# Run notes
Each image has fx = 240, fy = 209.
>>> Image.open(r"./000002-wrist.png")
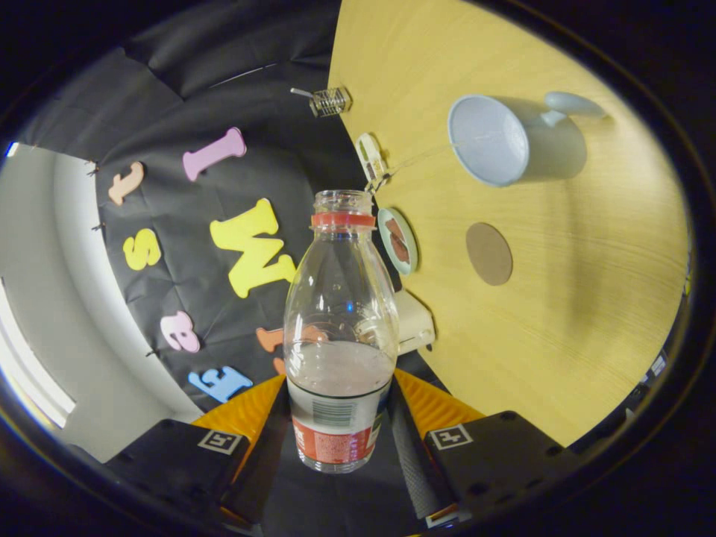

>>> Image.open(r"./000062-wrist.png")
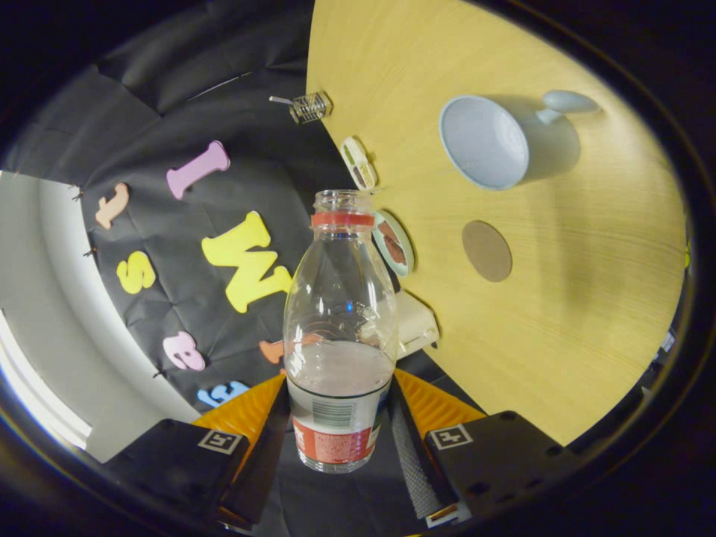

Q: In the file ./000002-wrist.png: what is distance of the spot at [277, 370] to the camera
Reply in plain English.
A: It's roughly 89.8 centimeters from the lens.
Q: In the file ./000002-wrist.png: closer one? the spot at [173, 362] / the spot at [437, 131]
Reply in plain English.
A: The nearer one is the spot at [437, 131].
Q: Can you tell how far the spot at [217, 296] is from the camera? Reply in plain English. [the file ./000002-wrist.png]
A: 83.0 centimeters.
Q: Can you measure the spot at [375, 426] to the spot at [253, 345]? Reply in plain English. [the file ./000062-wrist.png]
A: Around 90.6 centimeters.
